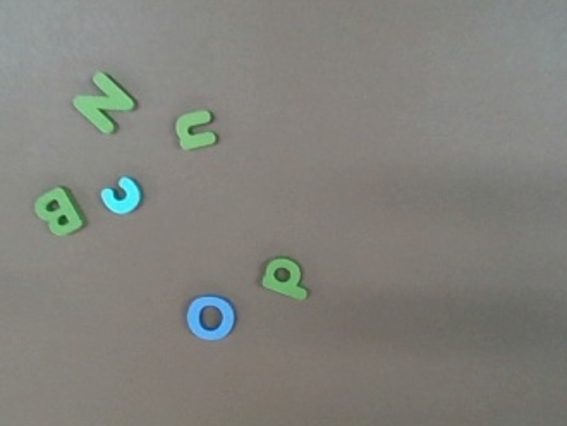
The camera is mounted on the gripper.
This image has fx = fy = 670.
(1) Camera-to-point at (560, 246) range?
[A] 1.188 meters
[B] 0.752 meters
[C] 0.475 meters
Solution: C
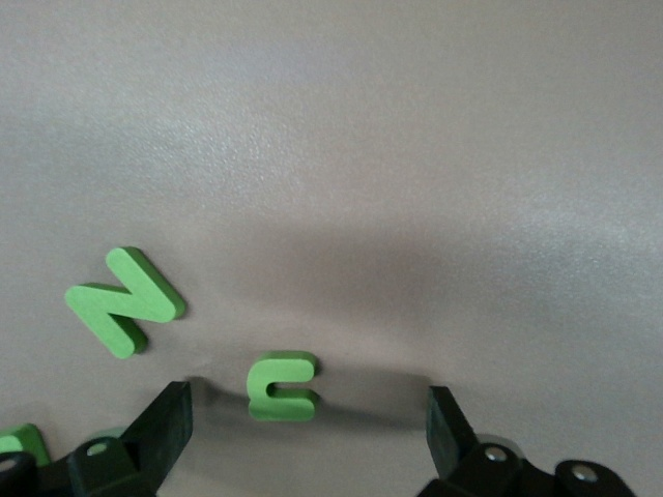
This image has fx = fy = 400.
(2) Camera-to-point at (640, 439) range?
[A] 0.078 meters
[B] 0.041 meters
[C] 0.021 meters
[D] 0.150 meters
Solution: D
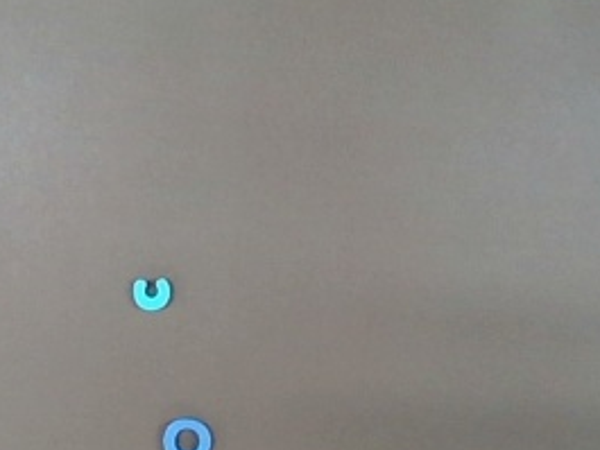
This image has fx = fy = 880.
(3) Camera-to-point at (161, 353) range?
[A] 0.342 meters
[B] 1.781 meters
[C] 1.028 meters
[D] 0.593 meters
Solution: D
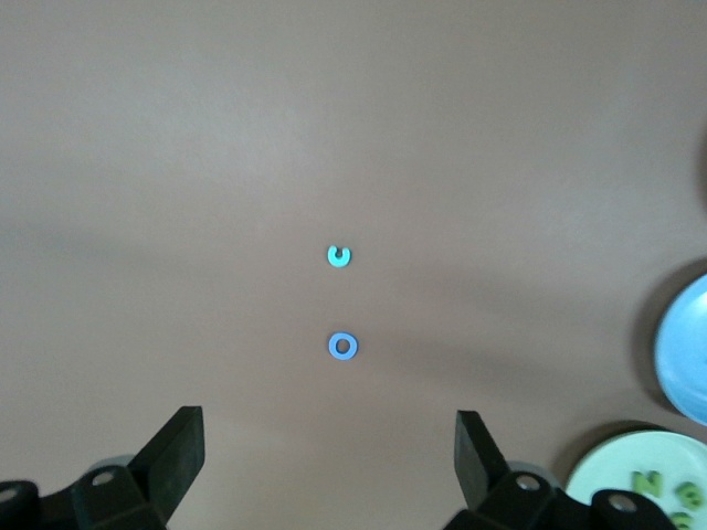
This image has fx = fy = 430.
(4) Camera-to-point at (340, 40) range?
[A] 0.441 meters
[B] 0.809 meters
Solution: A
